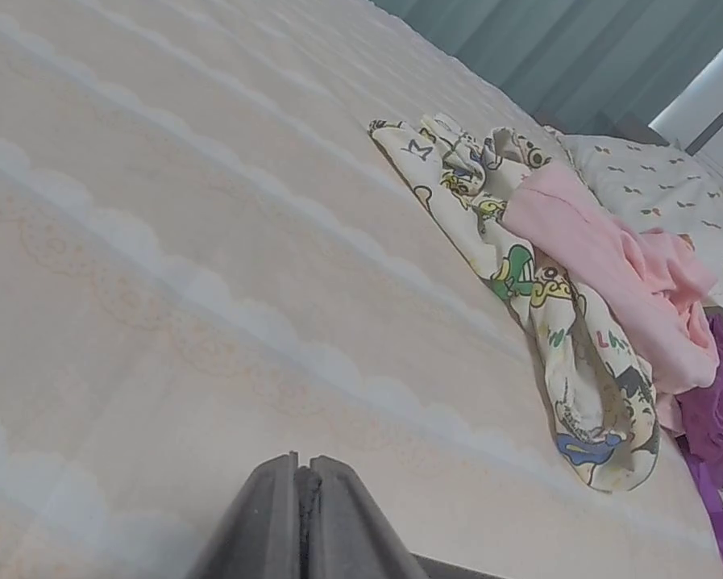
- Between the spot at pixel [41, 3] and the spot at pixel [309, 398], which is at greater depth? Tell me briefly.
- The farther one is the spot at pixel [41, 3].
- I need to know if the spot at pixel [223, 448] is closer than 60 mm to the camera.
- no
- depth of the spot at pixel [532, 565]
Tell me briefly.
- Somewhere near 154 mm.
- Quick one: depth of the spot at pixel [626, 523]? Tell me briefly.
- Estimated at 214 mm.
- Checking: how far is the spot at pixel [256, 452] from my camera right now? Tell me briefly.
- The spot at pixel [256, 452] sits about 117 mm away.
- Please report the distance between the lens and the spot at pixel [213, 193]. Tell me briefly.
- 167 mm or so.
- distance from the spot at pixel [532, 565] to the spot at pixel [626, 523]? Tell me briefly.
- Somewhere around 109 mm.
